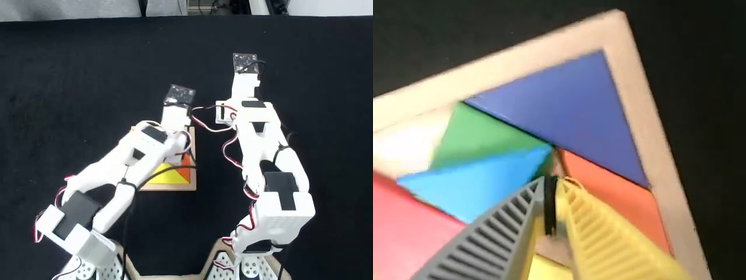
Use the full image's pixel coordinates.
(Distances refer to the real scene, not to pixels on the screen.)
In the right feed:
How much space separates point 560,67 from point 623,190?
48 mm

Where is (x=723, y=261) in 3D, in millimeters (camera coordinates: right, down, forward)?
(62, 46, 140)

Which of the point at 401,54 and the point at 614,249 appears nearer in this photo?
the point at 614,249

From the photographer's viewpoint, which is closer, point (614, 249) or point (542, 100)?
point (614, 249)

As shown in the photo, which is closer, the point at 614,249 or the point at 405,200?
the point at 614,249

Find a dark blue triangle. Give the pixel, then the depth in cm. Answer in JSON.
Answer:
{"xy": [570, 104], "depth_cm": 12.5}

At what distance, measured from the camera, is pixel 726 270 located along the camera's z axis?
0.141 meters

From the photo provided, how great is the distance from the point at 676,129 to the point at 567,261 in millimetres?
62

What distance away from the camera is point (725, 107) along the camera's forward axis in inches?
5.18

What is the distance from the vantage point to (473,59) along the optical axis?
126 mm

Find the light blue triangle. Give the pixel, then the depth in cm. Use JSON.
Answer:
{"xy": [473, 182], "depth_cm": 12.4}

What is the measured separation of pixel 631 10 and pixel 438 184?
88 millimetres

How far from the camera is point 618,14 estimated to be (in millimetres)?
121

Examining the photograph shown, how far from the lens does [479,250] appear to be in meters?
0.091

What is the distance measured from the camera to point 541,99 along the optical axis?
0.409 feet

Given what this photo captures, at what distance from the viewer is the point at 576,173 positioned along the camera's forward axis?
0.422 feet

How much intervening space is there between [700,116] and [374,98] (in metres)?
0.113

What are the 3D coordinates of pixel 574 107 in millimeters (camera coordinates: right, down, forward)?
(5, -11, 125)

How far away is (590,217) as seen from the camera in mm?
107
